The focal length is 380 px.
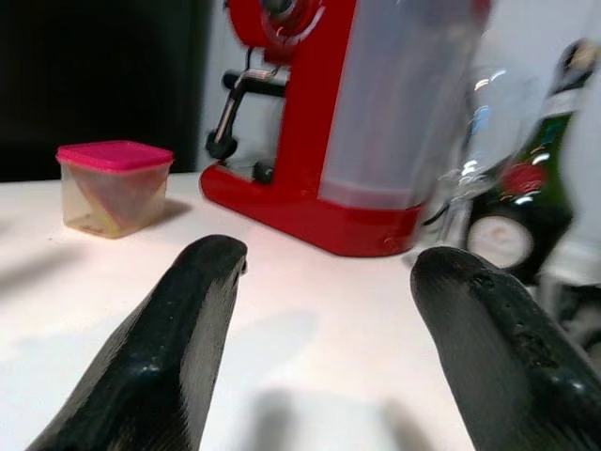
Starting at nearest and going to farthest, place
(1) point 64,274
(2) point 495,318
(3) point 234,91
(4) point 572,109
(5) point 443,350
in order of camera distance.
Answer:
(2) point 495,318 < (5) point 443,350 < (1) point 64,274 < (4) point 572,109 < (3) point 234,91

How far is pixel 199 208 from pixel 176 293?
404mm

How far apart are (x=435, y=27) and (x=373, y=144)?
0.116 metres

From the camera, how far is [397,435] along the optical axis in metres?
0.175

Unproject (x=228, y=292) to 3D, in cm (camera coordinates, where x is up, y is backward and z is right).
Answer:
(-1.7, -9.0, -1.6)

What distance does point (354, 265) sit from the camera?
1.218 feet

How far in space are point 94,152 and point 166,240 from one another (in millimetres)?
95

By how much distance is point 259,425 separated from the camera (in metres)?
0.169

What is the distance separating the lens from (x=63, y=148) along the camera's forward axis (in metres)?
0.307

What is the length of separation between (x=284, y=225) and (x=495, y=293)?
354 mm

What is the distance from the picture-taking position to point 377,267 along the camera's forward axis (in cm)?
37.8

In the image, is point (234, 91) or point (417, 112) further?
point (234, 91)

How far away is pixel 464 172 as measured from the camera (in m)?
0.388

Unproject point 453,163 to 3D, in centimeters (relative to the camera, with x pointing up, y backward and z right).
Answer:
(6.3, -41.5, 17.2)

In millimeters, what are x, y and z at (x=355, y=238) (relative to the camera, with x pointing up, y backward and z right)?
(-18, -384, 59)

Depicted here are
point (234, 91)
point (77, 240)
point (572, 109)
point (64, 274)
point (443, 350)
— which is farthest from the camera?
point (234, 91)

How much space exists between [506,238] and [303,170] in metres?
0.221

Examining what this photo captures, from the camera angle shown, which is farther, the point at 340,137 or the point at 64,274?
the point at 340,137

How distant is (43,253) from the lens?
0.926ft

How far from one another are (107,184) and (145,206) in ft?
0.155

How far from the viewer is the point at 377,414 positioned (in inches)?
7.31

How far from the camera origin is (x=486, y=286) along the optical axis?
72 millimetres
